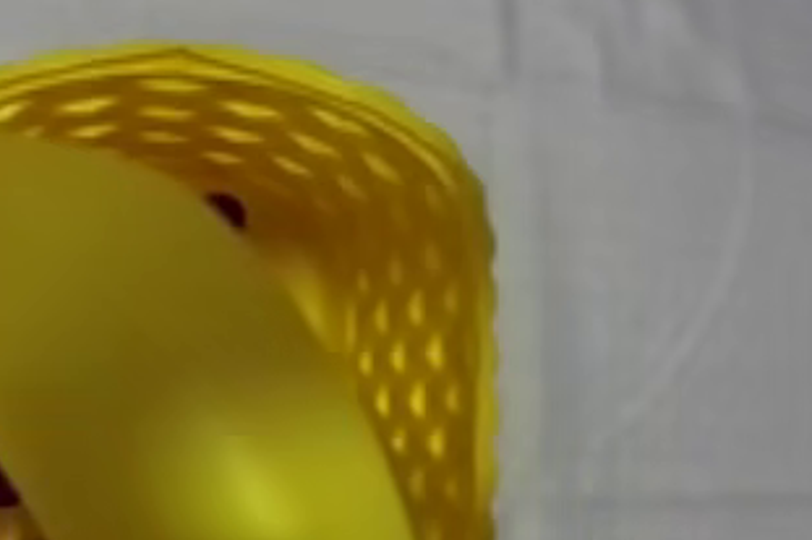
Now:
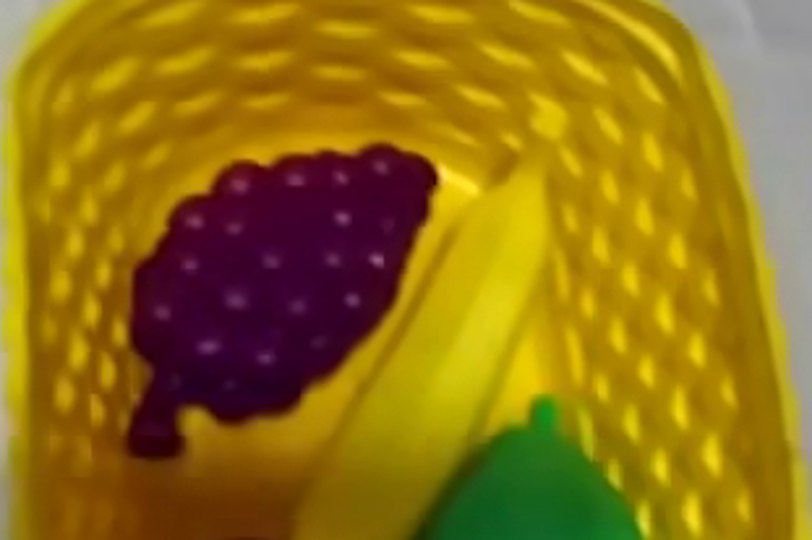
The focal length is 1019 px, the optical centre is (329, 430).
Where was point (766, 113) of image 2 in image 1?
[588, 167]
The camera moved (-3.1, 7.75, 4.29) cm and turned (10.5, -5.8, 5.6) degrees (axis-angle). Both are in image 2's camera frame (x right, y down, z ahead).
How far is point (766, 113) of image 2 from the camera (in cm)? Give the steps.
Match in image 1: (588, 167)
Lens distortion: too large to triangulate
Depth by eye ≈ 35.7 cm
